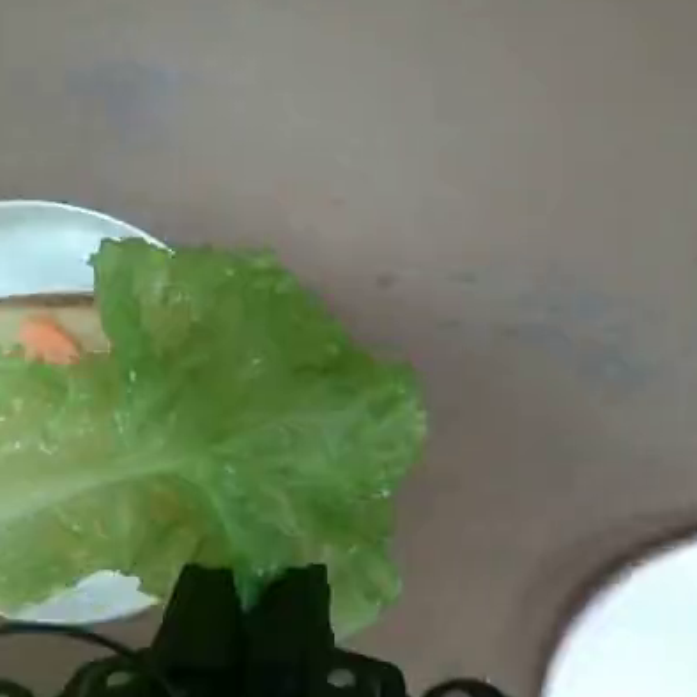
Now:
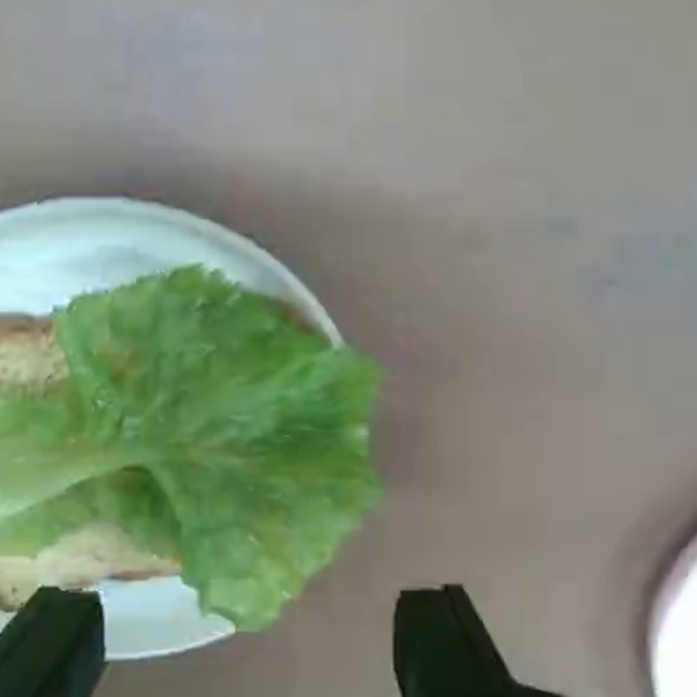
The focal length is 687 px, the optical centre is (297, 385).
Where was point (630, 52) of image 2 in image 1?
[526, 140]
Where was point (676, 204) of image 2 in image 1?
[567, 274]
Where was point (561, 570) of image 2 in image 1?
[452, 607]
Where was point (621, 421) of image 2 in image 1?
[513, 468]
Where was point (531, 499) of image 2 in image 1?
[425, 531]
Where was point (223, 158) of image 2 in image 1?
[170, 187]
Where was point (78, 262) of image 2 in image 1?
[37, 257]
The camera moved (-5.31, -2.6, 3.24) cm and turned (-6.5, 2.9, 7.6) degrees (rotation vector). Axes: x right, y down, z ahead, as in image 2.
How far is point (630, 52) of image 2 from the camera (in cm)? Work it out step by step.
In image 1: (526, 140)
Lens distortion: small
Without the rotation = (526, 140) rotated by (6.5, -2.9, -7.6) degrees = (458, 25)
Disparity in x = 458 − 630 = -172 px
Pixels from centre = 458 − 297 = 161 px
Depth = (focal length × move right − pixels from centre × move ahead) ÷ disparity = (687 × (-5.31) − 161 × 3.24) ÷ (-172) = (-3647.97 − 521.64) ÷ (-172) = -4169.61 ÷ (-172) = 24.2 cm
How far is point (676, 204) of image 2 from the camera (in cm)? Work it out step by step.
In image 1: (567, 274)
Lens distortion: small
Without the rotation = (567, 274) rotated by (6.5, -2.9, -7.6) degrees = (512, 162)
Disparity in x = 512 − 676 = -164 px
Pixels from centre = 512 − 297 = 215 px
Depth = (focal length × move right − pixels from centre × move ahead) ÷ disparity = (687 × (-5.31) − 215 × 3.24) ÷ (-164) = (-3647.97 − 696.6) ÷ (-164) = -4344.57 ÷ (-164) = 26.5 cm
